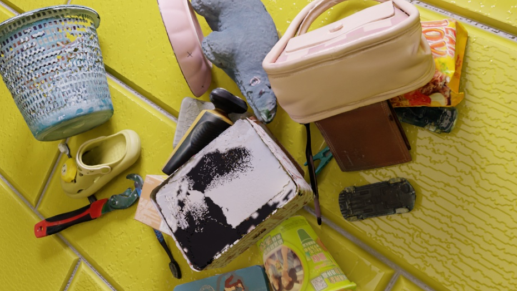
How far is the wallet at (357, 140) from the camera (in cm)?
68.0
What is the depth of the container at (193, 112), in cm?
80.8
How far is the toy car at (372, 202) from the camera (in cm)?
69.7
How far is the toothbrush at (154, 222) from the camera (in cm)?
89.1
